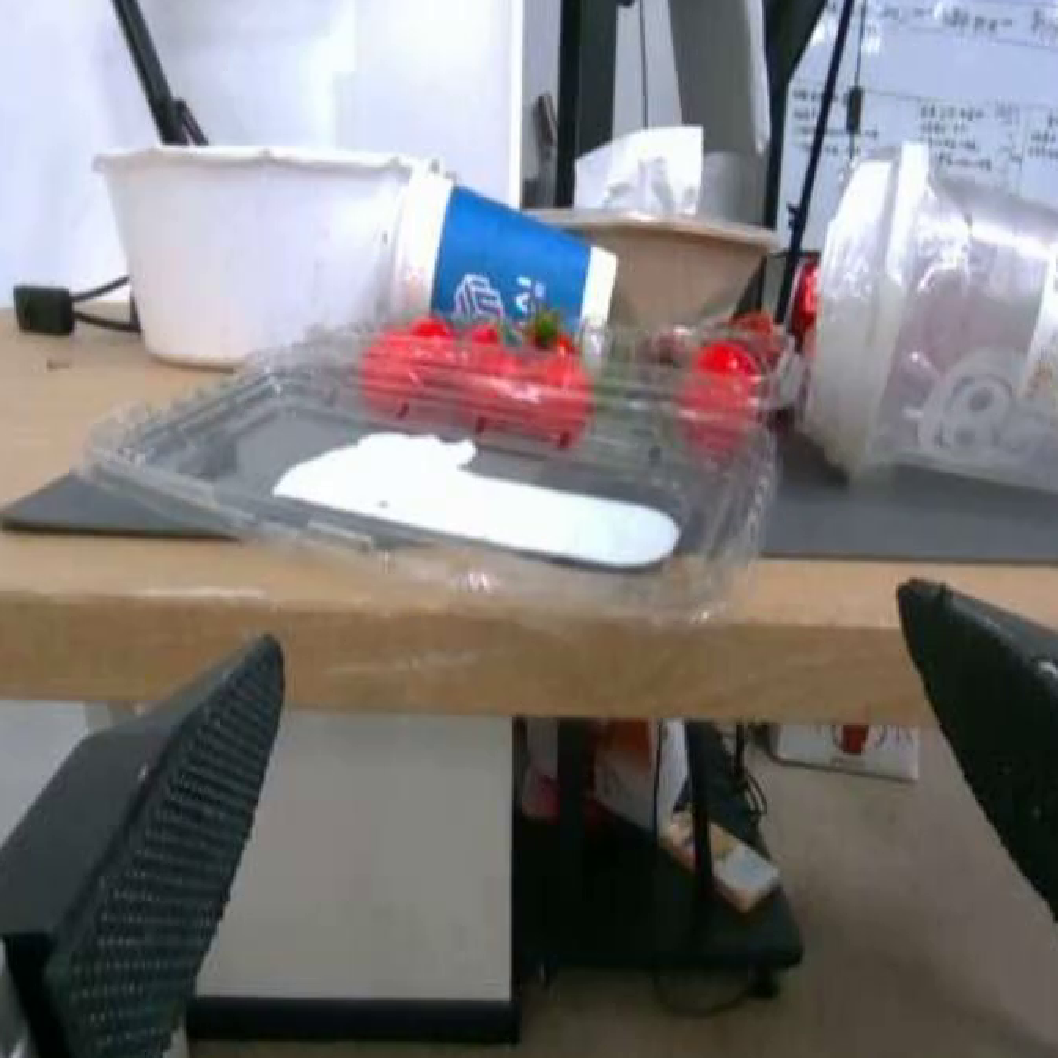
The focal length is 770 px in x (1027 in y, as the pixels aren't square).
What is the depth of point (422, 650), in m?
0.179
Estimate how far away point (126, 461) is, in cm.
21.3
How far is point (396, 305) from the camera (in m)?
0.395
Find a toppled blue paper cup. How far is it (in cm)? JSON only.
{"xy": [477, 257], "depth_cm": 39.7}
